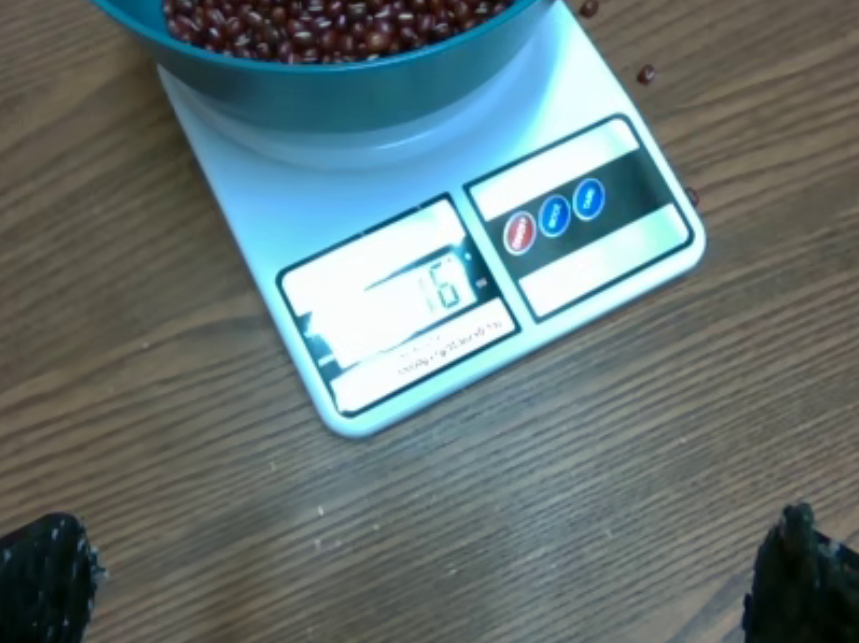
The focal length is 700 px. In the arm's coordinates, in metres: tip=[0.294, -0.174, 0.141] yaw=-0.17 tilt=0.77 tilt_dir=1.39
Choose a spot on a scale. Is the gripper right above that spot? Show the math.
Scale: at (448, 233)
Where the gripper would land: (423, 545)
Offset right in the picture ≈ 0.007 m
Offset up in the picture ≈ 0.104 m
Picture right, in the arm's axes = (cos(yaw), sin(yaw)) = (cos(-0.17), sin(-0.17)) = (0.986, -0.169)
Picture up, in the arm's axes = (-sin(yaw), cos(yaw)) = (0.169, 0.986)
Move = offset right * picture right + offset up * picture up = 0.007 * (0.986, -0.169) + 0.104 * (0.169, 0.986) = (0.024, 0.101) m
Goal = tip + move = (0.294, -0.174) + (0.024, 0.101) = (0.318, -0.073) m
Distance to move = sqrt(0.024^2 + 0.101^2) = 0.104 m
Lined up (within 0.02 m)? 0.104 >= 0.02, so no
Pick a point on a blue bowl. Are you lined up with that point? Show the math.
Blue bowl: at (354, 95)
Where the gripper would land: (423, 545)
Offset right in the picture ≈ -0.020 m
Offset up in the picture ≈ 0.113 m
Picture right, in the arm's axes = (cos(yaw), sin(yaw)) = (cos(-0.17), sin(-0.17)) = (0.986, -0.169)
Picture up, in the arm's axes = (-sin(yaw), cos(yaw)) = (0.169, 0.986)
Move = offset right * picture right + offset up * picture up = -0.020 * (0.986, -0.169) + 0.113 * (0.169, 0.986) = (-0.001, 0.115) m
Goal = tip + move = (0.294, -0.174) + (-0.001, 0.115) = (0.293, -0.059) m
Distance to move = sqrt((-0.001)^2 + 0.115^2) = 0.115 m
Lined up (within 0.02 m)? 0.115 >= 0.02, so no
